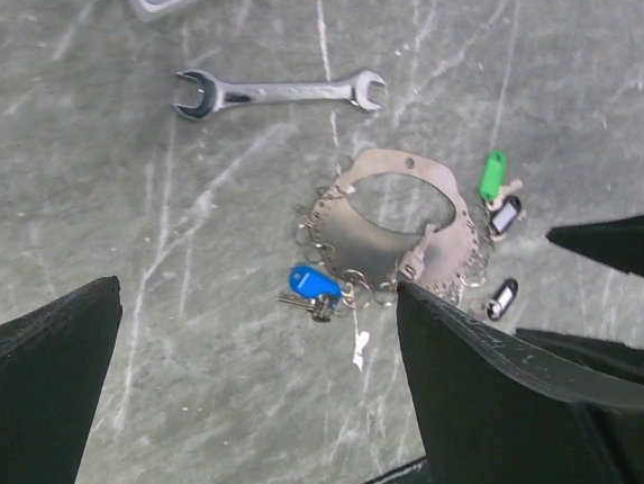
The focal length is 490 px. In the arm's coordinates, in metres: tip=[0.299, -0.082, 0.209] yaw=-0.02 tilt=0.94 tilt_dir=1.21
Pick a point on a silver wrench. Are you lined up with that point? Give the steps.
Silver wrench: pixel (223, 95)
Going straight down, the gripper lands at: (145, 250)
Offset right in the image: about 0.052 m
Offset up in the image: about 0.109 m
Image right, in the arm's axes = (cos(yaw), sin(yaw)) = (cos(-0.02), sin(-0.02)) = (1.000, -0.020)
Image up, in the arm's axes = (-sin(yaw), cos(yaw)) = (0.020, 1.000)
Move = offset right * image right + offset up * image up = 0.052 * (1.000, -0.020) + 0.109 * (0.020, 1.000) = (0.054, 0.108) m
Target = tip + move = (0.299, -0.082) + (0.054, 0.108) = (0.353, 0.026) m
Distance to move = sqrt(0.054^2 + 0.108^2) = 0.121 m
Lined up (within 0.02 m)? 0.121 >= 0.02, so no
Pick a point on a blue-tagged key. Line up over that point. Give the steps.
Blue-tagged key: pixel (311, 285)
Going straight down, the gripper lands at: (145, 250)
Offset right in the image: about 0.127 m
Offset up in the image: about -0.029 m
Image right, in the arm's axes = (cos(yaw), sin(yaw)) = (cos(-0.02), sin(-0.02)) = (1.000, -0.020)
Image up, in the arm's axes = (-sin(yaw), cos(yaw)) = (0.020, 1.000)
Move = offset right * image right + offset up * image up = 0.127 * (1.000, -0.020) + (-0.029) * (0.020, 1.000) = (0.126, -0.032) m
Target = tip + move = (0.299, -0.082) + (0.126, -0.032) = (0.425, -0.114) m
Distance to move = sqrt(0.126^2 + (-0.032)^2) = 0.130 m
Already lined up (within 0.02 m)? 0.130 >= 0.02, so no
